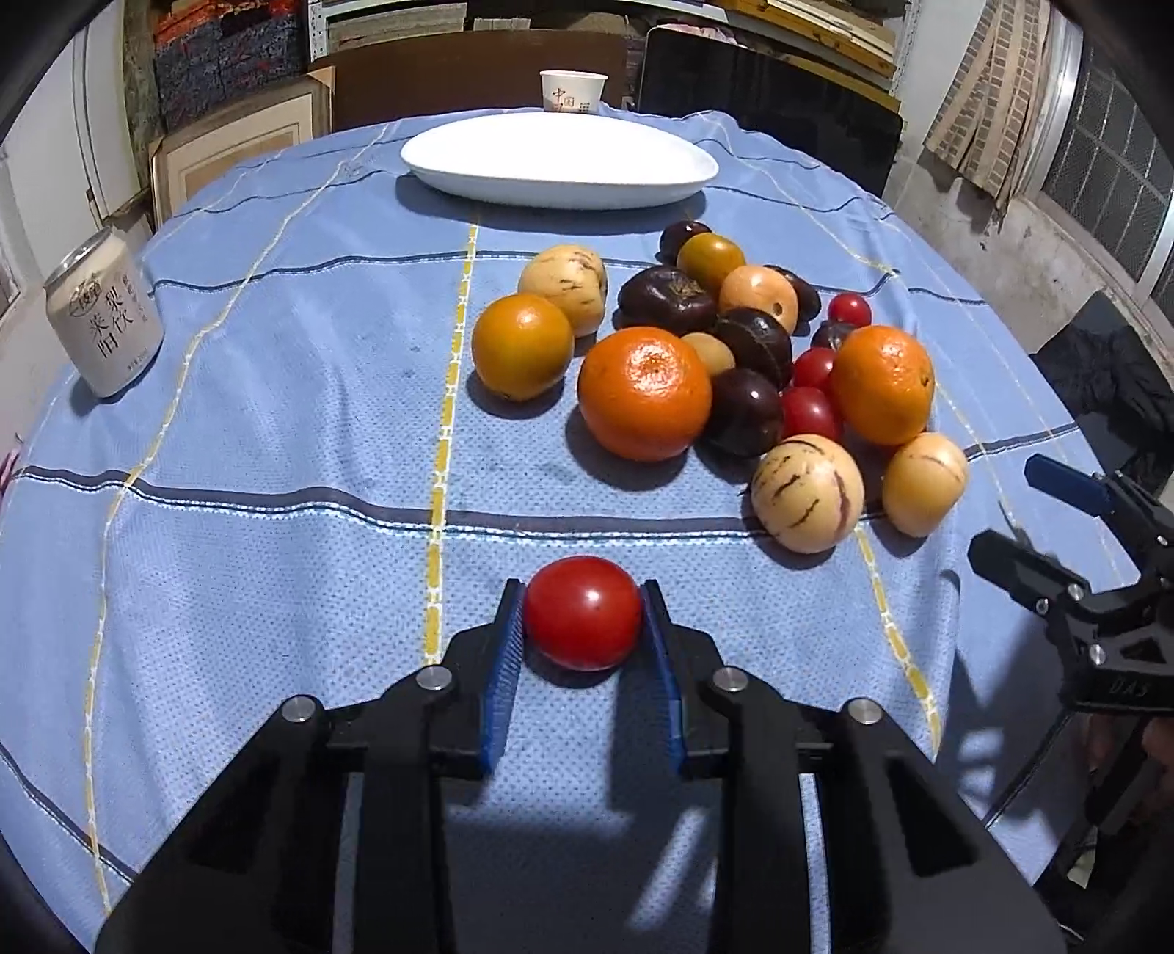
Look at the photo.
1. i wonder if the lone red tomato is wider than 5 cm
No.
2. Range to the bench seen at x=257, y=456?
14.6 cm.
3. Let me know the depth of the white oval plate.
31.8 cm.
